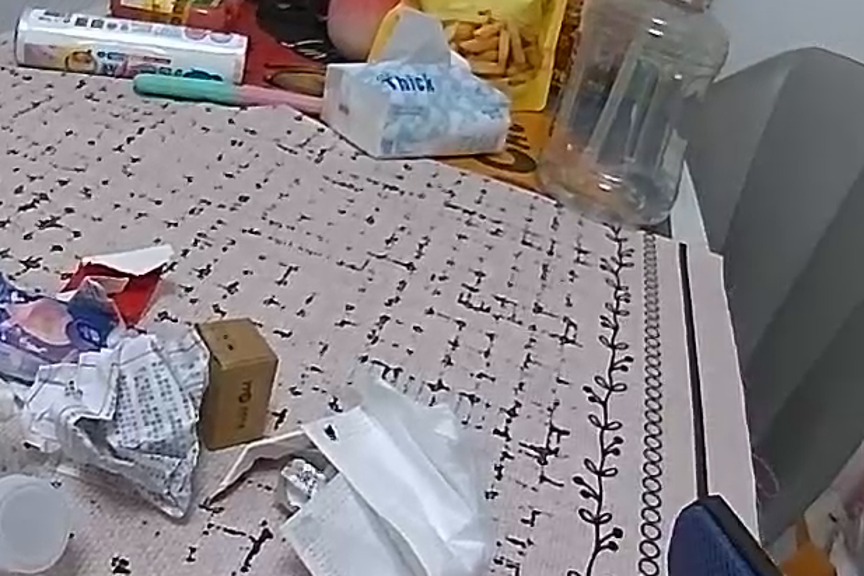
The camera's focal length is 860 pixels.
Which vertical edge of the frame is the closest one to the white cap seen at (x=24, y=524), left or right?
left
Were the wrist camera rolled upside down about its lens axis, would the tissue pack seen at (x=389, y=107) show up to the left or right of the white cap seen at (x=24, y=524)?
left
